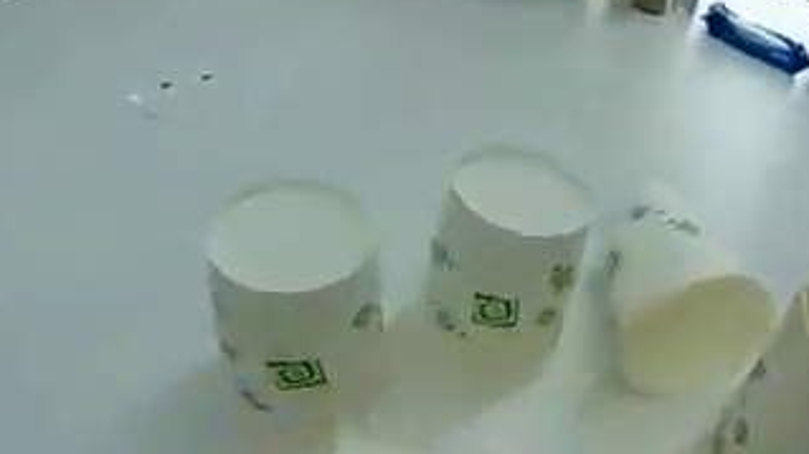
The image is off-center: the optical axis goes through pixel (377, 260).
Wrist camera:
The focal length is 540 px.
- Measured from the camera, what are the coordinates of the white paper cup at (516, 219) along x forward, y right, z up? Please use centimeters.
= [17.5, 4.7, 1.2]
